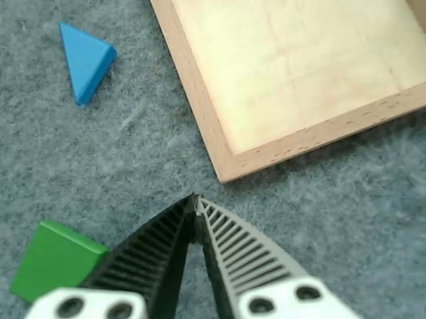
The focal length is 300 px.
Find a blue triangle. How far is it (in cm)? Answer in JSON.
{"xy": [85, 60], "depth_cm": 15.0}
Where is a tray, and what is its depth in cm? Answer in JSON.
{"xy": [200, 113], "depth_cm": 14.1}
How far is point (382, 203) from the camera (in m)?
0.127
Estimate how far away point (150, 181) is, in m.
0.144
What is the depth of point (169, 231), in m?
0.104
